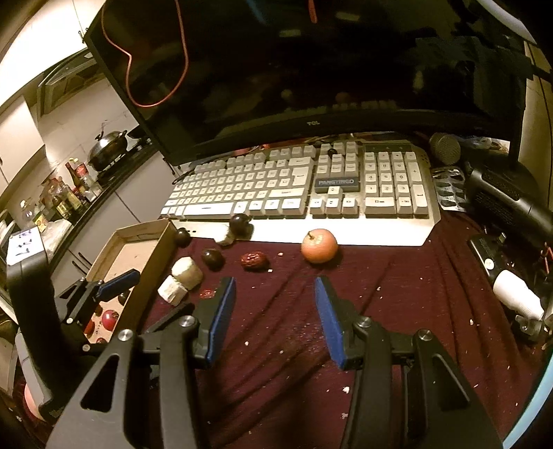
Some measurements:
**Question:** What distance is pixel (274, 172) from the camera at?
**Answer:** Its depth is about 30 centimetres.

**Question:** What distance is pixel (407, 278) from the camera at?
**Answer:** Its depth is about 16 centimetres.

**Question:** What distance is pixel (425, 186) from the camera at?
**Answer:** Its depth is about 21 centimetres.

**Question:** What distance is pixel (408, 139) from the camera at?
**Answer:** Its depth is about 27 centimetres.

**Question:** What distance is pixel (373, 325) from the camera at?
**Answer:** Its depth is about 7 centimetres.

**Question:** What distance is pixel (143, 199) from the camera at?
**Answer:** Its depth is about 99 centimetres.

